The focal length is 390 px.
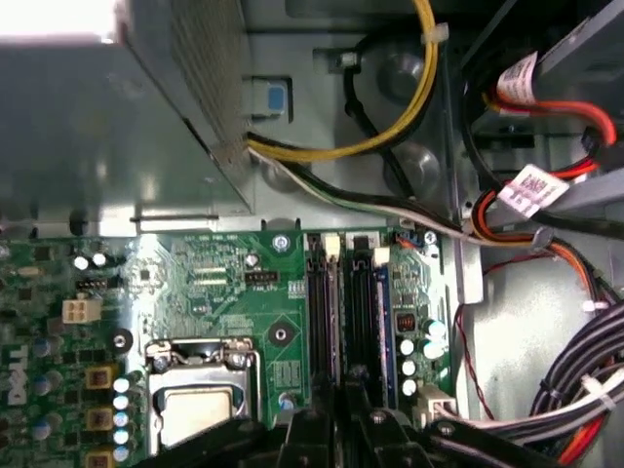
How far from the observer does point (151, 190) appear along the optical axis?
0.439 feet

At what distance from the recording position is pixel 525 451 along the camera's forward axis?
0.09 metres

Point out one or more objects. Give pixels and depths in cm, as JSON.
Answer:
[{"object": "green motherboard", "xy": [225, 293], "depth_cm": 18.5}, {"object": "processor socket", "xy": [200, 385], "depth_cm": 17.5}]

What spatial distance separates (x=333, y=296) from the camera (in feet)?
0.59

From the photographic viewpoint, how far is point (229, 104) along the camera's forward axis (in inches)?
5.17

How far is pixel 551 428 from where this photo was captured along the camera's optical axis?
133mm

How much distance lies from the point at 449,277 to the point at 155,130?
0.16 metres

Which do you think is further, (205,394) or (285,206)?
(285,206)

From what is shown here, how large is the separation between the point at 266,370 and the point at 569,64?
172mm

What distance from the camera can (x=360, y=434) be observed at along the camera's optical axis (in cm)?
10.3

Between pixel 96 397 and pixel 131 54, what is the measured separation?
0.573ft

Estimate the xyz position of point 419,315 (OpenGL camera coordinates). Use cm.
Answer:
(5.2, -3.6, -18.4)

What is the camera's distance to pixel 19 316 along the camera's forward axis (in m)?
0.18

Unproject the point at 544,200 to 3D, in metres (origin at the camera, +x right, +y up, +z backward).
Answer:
(0.072, 0.012, -0.118)

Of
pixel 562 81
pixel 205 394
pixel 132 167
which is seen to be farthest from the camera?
pixel 205 394

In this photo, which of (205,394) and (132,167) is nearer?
(132,167)

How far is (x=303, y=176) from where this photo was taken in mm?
181

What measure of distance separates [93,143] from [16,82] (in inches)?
1.10
